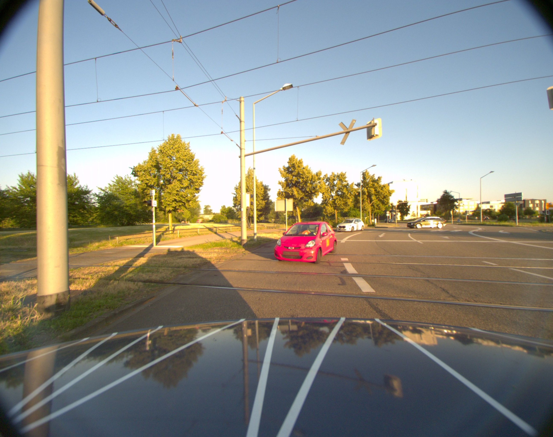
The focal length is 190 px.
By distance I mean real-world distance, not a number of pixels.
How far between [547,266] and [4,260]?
21794mm

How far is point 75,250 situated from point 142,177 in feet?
21.6

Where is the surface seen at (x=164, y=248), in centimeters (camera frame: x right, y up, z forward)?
(-701, -172, 1205)

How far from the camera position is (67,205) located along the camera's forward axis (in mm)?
32355

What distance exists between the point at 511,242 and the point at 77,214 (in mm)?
52715

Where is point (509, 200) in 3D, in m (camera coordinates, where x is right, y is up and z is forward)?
(35.29, 3.04, 29.59)

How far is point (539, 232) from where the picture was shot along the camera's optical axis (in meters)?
17.2

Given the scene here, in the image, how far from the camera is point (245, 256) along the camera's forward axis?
29.2 ft

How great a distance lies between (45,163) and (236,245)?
9.62m

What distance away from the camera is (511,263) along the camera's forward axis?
6553mm

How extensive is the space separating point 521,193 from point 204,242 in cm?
4362

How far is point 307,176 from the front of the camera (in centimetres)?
2136

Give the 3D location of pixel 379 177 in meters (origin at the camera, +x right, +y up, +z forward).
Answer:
(18.27, 7.78, 34.82)

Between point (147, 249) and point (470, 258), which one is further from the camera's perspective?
point (147, 249)

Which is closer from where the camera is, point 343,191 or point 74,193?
point 343,191

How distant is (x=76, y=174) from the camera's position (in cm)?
3526

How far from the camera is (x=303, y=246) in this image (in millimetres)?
6705

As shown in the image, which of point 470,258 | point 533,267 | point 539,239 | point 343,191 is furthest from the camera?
point 343,191

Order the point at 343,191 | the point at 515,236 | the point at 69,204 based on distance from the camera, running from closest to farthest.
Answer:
the point at 515,236 < the point at 343,191 < the point at 69,204

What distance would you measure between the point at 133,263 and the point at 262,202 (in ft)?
66.6

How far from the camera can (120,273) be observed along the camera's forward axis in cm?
652

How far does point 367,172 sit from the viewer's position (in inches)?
1433
